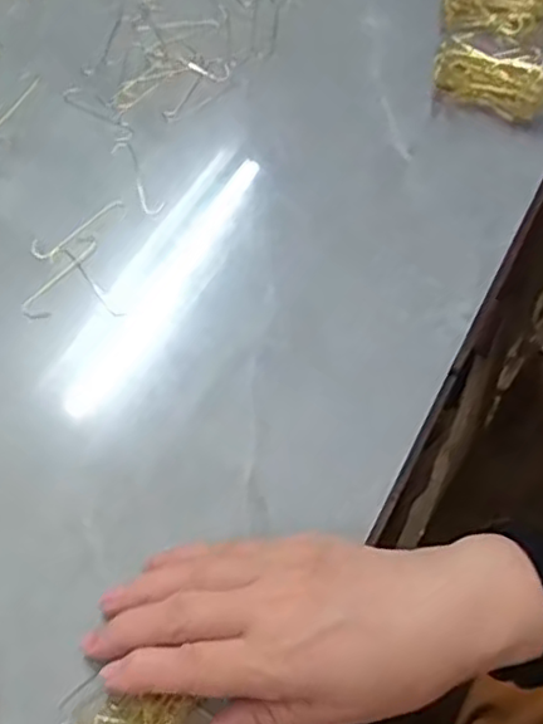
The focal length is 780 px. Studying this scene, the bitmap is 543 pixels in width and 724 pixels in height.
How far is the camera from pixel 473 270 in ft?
1.529

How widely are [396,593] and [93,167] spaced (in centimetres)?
32.8

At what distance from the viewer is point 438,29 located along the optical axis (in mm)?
556

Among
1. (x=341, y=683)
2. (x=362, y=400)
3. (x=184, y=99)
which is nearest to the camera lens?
(x=341, y=683)

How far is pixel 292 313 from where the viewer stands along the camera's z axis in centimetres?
43.9

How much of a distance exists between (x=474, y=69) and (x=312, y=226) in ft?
0.537

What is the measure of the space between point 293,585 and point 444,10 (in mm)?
436

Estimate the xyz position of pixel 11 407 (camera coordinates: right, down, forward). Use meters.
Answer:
(-0.138, 0.024, 0.406)

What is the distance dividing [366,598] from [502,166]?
1.022 ft

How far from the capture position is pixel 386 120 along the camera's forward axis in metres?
0.522

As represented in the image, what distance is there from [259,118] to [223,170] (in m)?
0.052

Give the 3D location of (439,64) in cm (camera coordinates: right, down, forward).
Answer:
(11.1, -19.6, 52.6)

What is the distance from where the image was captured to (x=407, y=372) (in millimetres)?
431

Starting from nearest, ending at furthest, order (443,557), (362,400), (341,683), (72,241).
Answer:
(341,683), (443,557), (362,400), (72,241)

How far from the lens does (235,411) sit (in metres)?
0.410

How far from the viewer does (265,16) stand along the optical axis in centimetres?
58.7

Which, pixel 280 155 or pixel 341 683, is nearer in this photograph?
pixel 341 683

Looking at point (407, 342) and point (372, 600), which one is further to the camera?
point (407, 342)

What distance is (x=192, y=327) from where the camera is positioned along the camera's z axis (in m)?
0.431

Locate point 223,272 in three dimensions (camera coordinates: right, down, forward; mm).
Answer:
(-28, -52, 449)

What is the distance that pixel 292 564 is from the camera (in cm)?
32.6

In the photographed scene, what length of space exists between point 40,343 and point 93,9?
0.302 m

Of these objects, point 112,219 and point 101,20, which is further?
point 101,20
